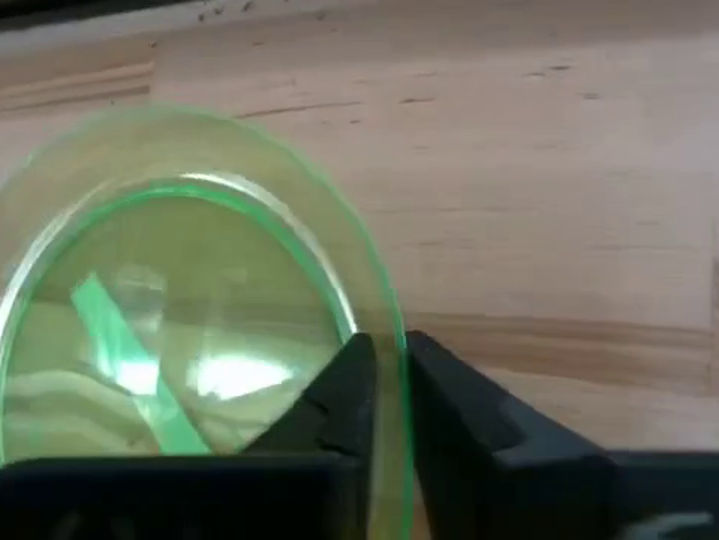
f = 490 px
- pixel (289,62) distance from viewpoint: 4.9 in
- pixel (367,35) distance to camera: 4.6 in
- pixel (376,276) depth from viewpoint: 4.2 in
- distance from camera to pixel (277,338): 4.4 in
- closer to viewer pixel (532,41) vs pixel (78,107): pixel (532,41)
